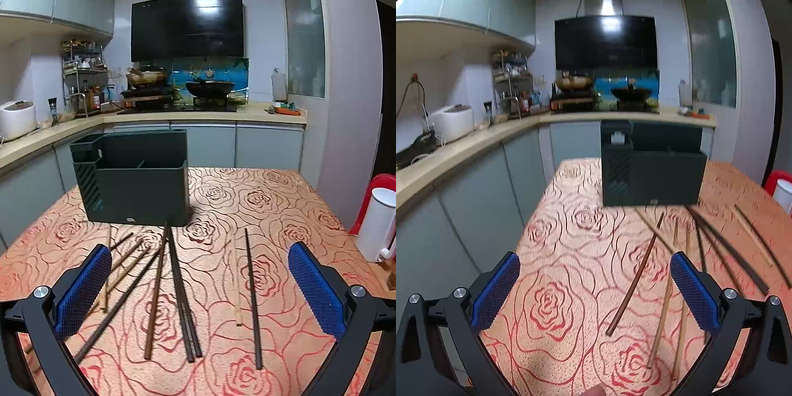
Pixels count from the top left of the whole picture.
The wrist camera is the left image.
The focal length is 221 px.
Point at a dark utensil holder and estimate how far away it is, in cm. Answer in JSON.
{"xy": [138, 190], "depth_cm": 36.8}
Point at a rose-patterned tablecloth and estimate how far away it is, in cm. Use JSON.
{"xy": [273, 200], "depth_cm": 47.5}
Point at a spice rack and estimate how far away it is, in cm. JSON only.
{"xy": [82, 74], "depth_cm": 130.6}
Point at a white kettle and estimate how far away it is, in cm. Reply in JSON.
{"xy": [382, 224], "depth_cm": 49.6}
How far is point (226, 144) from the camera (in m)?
1.197
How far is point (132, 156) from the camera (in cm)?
38.8
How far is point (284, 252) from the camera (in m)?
0.323
